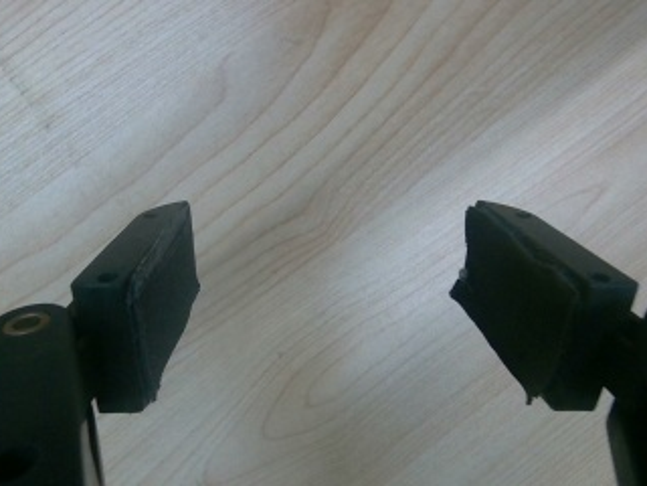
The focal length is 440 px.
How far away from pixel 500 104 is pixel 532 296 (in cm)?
12.4

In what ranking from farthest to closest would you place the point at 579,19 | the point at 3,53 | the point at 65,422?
the point at 579,19 → the point at 3,53 → the point at 65,422

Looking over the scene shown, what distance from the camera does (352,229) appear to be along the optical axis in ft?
0.58

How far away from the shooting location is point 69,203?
16.4 centimetres

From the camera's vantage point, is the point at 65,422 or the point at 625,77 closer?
the point at 65,422

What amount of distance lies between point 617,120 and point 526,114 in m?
0.04

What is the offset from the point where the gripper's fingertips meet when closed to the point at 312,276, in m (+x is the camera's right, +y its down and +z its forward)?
(-0.004, 0.018, 0.068)

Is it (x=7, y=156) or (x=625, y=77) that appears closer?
(x=7, y=156)

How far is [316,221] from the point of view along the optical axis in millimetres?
176

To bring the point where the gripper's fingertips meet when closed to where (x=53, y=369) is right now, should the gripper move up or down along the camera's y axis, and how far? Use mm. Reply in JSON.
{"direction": "down", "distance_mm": 22}

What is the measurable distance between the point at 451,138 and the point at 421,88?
2.4 centimetres

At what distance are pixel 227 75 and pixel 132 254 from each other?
0.11 meters

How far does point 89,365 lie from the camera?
73 mm

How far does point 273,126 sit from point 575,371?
0.436 ft

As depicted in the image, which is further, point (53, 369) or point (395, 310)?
point (395, 310)

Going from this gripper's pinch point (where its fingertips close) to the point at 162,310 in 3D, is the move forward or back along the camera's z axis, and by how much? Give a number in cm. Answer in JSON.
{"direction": "back", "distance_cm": 2.4}

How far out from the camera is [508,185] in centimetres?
18.4

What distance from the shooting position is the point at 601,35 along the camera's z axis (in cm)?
18.8

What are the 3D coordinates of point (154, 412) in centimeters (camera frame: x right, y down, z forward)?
(-6.7, 6.7, 17.0)

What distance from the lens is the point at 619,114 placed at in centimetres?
19.0

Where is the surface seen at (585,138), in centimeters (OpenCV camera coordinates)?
(10.9, -4.4, 18.8)

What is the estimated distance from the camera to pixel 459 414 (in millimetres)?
184

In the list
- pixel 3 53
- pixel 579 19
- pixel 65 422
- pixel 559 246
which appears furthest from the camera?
pixel 579 19

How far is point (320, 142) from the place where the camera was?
17.5 centimetres

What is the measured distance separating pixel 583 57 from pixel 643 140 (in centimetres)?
4.4

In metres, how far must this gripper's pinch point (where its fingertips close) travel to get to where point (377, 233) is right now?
0.07

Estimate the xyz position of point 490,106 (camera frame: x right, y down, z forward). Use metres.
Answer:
(0.068, -0.056, 0.183)
